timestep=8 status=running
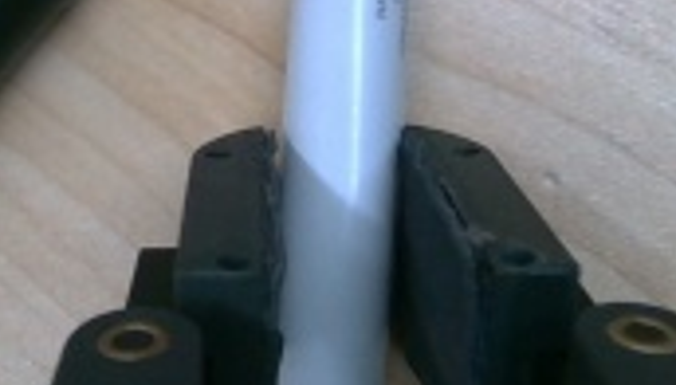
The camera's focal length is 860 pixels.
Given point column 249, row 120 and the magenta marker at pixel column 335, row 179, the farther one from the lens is point column 249, row 120.
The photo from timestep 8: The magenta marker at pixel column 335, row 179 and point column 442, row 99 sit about 1.2 inches from each other.
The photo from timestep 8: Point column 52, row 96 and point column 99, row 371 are 2.4 inches apart.
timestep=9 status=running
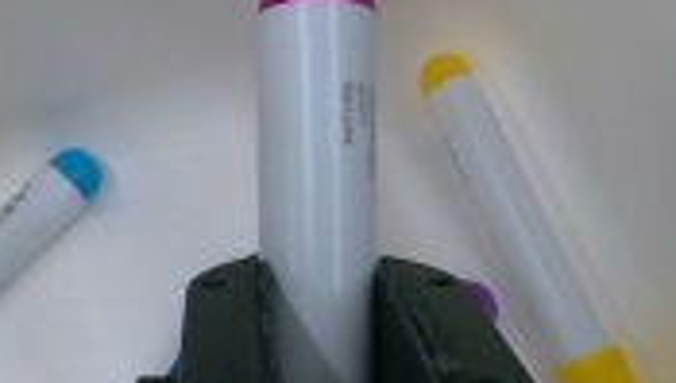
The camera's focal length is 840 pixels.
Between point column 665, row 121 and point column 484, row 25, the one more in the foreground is point column 665, row 121.
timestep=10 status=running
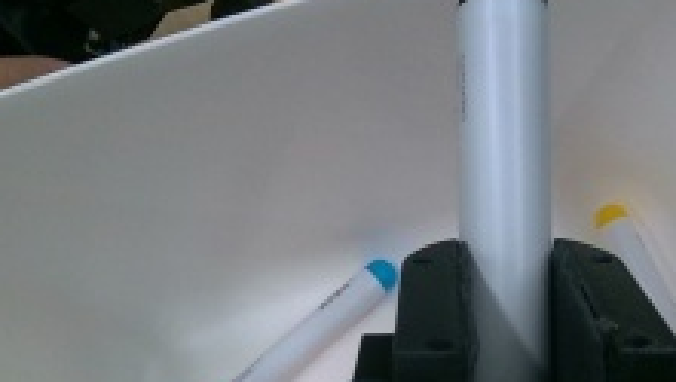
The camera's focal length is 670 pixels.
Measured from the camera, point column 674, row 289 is 9.9 inches away.
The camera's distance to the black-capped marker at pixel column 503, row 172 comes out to 3.8 inches.
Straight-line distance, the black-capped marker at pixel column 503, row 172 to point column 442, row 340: 1.3 inches.
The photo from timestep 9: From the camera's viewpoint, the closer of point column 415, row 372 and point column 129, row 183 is point column 415, row 372.
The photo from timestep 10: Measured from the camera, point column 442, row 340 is 3.0 inches away.
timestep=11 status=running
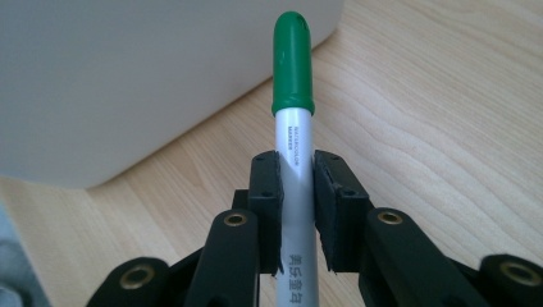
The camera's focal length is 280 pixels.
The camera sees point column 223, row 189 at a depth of 7.3 inches.
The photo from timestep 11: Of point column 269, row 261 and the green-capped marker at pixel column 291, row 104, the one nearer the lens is point column 269, row 261.
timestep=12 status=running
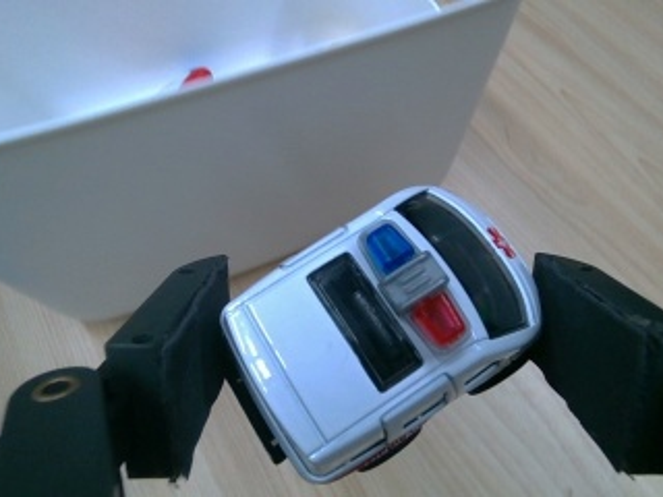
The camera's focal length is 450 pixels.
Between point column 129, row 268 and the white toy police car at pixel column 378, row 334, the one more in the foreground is the white toy police car at pixel column 378, row 334.
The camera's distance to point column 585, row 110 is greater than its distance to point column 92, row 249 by 5.7 inches.
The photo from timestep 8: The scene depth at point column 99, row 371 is 2.6 inches.
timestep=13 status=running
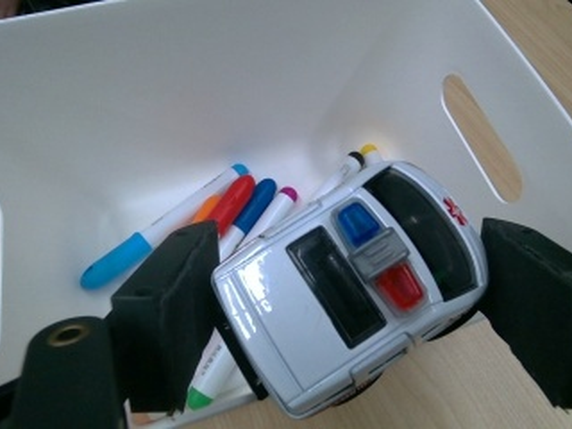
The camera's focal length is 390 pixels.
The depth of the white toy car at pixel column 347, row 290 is 3.1 inches.
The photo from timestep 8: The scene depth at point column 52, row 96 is 4.5 inches.
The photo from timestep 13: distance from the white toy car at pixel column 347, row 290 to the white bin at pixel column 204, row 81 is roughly 7.9 inches
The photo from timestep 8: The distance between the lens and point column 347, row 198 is 3.5 inches.
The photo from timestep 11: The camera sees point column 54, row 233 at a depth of 7.6 inches.
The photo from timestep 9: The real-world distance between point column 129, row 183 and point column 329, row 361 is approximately 5.7 inches.
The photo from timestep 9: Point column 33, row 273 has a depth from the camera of 8.6 inches.
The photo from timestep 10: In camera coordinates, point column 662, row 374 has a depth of 2.7 inches.
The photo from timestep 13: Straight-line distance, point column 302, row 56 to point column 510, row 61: 4.8 inches.
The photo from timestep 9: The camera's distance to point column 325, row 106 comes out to 4.1 inches.
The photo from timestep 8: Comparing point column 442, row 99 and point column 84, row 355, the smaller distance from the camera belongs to point column 84, row 355.
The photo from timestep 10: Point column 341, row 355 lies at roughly 11.0 inches from the camera.
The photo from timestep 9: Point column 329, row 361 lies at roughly 3.9 inches from the camera.
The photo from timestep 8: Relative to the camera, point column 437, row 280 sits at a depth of 3.2 inches.
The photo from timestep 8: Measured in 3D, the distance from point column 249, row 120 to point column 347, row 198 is 1.2 inches.
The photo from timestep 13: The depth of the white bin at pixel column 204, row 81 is 9.5 inches.
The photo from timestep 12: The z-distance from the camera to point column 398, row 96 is 7.0 inches.
